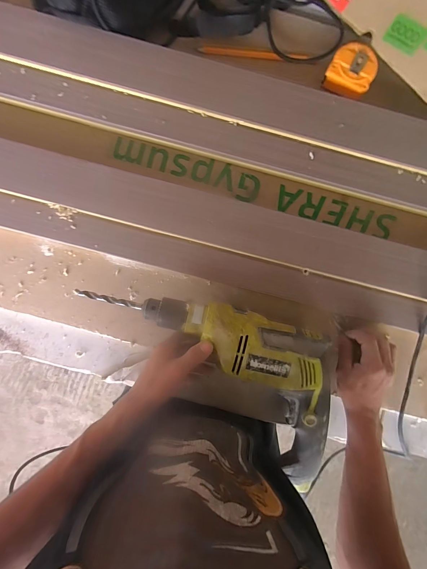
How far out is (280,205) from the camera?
438 mm

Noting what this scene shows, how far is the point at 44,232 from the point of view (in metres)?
0.399

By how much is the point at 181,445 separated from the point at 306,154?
415mm

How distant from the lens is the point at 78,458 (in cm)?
29.6

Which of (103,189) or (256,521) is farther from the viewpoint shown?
(103,189)

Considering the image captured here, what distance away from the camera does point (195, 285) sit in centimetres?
42.6

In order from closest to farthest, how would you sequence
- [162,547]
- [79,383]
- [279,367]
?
[162,547] → [279,367] → [79,383]

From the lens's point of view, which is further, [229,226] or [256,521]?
[229,226]

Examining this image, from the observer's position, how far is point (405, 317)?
42.0 cm

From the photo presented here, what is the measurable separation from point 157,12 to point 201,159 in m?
0.218

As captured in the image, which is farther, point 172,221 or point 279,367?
point 172,221

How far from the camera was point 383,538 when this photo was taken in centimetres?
33.5

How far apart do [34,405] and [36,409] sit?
2.2 centimetres

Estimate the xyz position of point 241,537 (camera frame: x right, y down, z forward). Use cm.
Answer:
(2.4, 21.8, 24.2)

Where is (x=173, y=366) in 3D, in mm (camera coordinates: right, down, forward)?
(-49, 100, 341)

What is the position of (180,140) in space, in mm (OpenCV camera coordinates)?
(-50, -217, 425)

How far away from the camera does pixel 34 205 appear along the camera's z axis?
1.299 feet

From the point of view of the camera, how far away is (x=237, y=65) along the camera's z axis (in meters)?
0.443

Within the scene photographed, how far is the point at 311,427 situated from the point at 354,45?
0.551m

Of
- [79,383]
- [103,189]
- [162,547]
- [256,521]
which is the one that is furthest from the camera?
[79,383]

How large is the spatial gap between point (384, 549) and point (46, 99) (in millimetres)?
728

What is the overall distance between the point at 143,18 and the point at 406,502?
6.558ft

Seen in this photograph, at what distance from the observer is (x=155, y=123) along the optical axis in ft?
1.359
